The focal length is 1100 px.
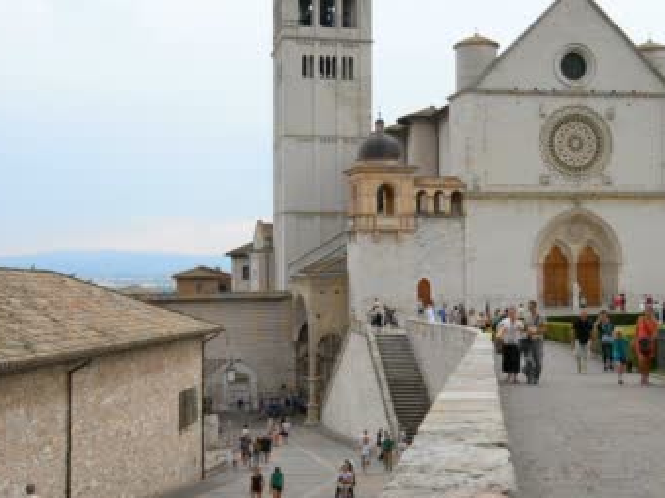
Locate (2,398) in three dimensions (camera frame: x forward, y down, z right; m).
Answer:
(18.51, 2.49, -5.45)

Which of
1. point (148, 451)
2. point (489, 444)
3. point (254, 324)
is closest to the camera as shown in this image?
point (489, 444)

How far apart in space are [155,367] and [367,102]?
39.0 m

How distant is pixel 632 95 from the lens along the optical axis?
1944 inches

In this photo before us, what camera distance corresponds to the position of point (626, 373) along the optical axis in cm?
2553

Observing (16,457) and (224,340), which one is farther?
(224,340)

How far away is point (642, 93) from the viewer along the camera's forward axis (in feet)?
162

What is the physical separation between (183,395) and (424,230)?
21.4m

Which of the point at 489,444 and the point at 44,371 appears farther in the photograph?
the point at 44,371

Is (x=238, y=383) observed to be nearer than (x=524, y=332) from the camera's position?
No

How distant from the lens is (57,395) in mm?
20564

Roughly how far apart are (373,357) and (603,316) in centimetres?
1188

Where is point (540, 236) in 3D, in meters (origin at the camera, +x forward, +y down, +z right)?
(48.59, -0.57, 9.26)

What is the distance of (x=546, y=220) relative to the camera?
48.6 meters

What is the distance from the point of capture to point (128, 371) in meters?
24.3

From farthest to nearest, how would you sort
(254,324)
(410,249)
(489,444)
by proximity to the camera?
(254,324) → (410,249) → (489,444)

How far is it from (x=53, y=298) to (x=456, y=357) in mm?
9884

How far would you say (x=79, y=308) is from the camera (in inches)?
984

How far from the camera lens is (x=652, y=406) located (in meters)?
17.5

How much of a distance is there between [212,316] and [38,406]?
35.3 metres

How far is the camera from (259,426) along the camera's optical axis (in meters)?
51.2

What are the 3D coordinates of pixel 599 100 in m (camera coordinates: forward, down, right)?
(49.18, -6.70, 12.07)

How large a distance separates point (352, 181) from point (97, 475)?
27.6 m
